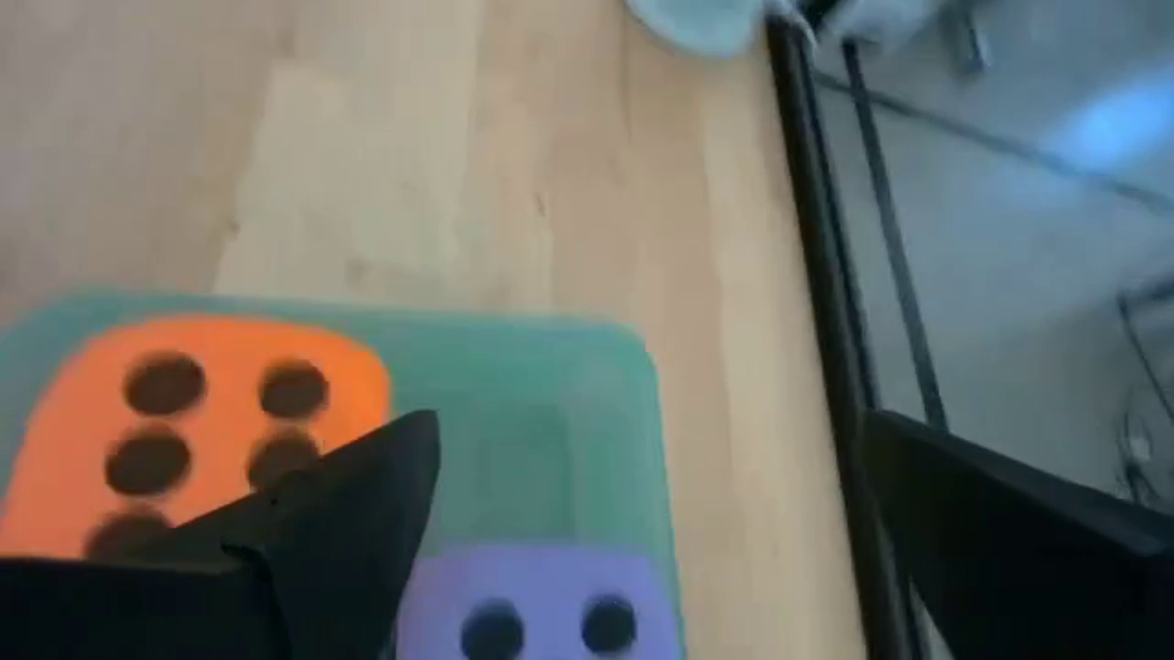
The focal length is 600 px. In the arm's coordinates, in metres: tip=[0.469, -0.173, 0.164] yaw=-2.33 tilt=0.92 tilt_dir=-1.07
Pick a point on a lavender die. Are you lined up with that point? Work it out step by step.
Lavender die: pixel (532, 620)
Going straight down, the gripper lands at: (481, 551)
Error right in the image: about -0.001 m
Error up in the image: about -0.028 m
Image right, in the arm's axes = (cos(yaw), sin(yaw)) = (cos(-2.33), sin(-2.33)) = (-0.688, -0.725)
Image up, in the arm's axes = (-sin(yaw), cos(yaw)) = (0.725, -0.688)
Move = error right * image right + error up * image up = -0.001 * (-0.688, -0.725) + (-0.028) * (0.725, -0.688) = (-0.020, 0.020) m
Target = tip + move = (0.469, -0.173) + (-0.020, 0.020) = (0.449, -0.153) m
Length of the move = sqrt((-0.020)^2 + 0.020^2) = 0.028 m
Lined up (within 0.02 m)? 0.028 >= 0.02, so no
